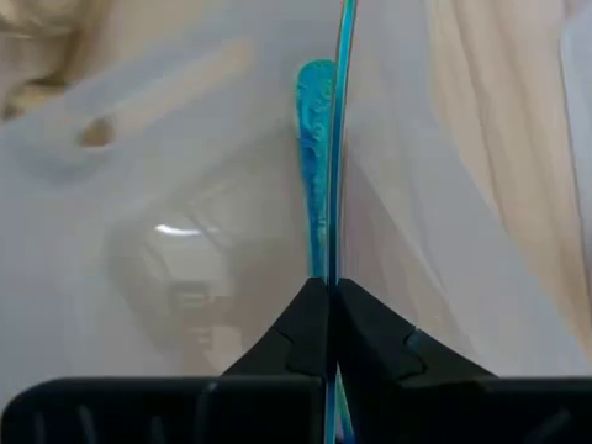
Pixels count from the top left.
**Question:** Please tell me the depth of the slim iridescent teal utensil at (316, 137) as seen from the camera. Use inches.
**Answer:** 6.5

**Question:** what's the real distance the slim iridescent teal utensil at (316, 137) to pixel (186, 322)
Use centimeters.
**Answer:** 9.4

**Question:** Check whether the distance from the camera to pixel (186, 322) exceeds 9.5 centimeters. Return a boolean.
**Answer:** True

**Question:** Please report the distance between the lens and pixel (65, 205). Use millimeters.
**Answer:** 168

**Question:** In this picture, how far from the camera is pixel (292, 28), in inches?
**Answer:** 7.2

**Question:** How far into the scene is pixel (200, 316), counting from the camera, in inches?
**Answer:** 6.6

